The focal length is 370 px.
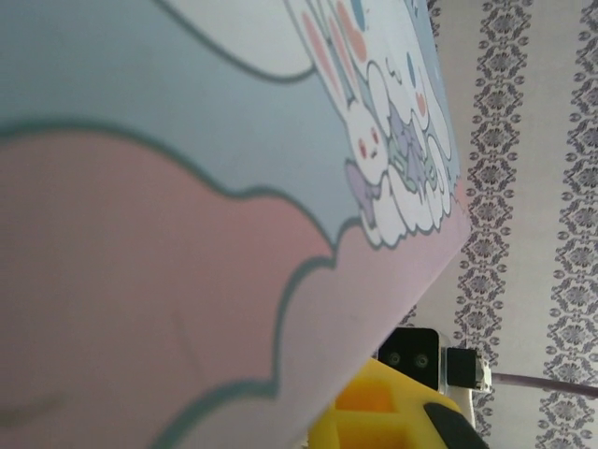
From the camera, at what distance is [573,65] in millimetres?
547

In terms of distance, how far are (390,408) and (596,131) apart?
2.179 ft

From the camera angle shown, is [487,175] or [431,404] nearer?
[431,404]

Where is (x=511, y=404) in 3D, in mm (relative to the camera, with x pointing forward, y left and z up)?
(575, -346, -280)

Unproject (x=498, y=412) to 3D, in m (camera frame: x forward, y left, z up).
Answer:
(0.580, -0.329, -0.294)

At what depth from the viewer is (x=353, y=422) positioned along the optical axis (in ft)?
0.194

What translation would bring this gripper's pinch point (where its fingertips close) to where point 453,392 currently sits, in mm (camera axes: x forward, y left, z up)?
(127, -97, -66)

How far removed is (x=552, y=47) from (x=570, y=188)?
8.57 inches

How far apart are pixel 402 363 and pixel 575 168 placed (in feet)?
1.662

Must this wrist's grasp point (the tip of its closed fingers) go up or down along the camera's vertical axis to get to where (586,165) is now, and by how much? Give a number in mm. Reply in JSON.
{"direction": "up", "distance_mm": 128}

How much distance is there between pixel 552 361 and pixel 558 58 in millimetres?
465

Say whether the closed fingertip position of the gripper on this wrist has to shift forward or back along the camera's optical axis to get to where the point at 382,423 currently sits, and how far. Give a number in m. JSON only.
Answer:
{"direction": "back", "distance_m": 0.035}

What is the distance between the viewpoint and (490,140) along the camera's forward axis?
0.589 meters

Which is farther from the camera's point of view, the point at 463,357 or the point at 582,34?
the point at 582,34

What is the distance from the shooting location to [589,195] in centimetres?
54.2

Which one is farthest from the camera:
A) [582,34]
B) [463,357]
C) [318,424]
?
[582,34]

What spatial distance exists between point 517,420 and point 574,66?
21.65 inches

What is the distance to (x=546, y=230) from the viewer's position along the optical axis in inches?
22.14

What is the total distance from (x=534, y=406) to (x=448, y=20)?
635 millimetres

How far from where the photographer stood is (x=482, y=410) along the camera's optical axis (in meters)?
0.588

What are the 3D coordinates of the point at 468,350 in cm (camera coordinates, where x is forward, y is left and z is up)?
(22.8, -11.0, -7.7)

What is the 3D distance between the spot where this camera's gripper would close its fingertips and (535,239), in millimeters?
607

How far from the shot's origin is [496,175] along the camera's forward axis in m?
0.586

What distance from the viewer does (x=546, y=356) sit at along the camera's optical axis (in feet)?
1.855

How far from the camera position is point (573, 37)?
1.793 feet

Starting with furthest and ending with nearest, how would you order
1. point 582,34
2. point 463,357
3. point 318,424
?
point 582,34 → point 463,357 → point 318,424
